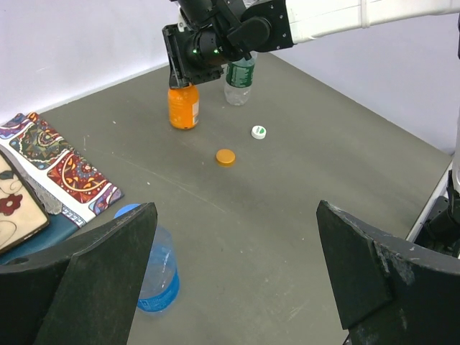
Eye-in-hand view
Prompt: After applying np.flipud to the image, which would appear higher, the short orange bottle at (182, 100) or the orange cap at (226, 157)?
Response: the orange cap

Prompt: Suppose the gripper picks items starting from the bottom of the frame and working up. Which of the orange cap at (226, 157) or the short orange bottle at (182, 100) does it pick second?
Response: the short orange bottle

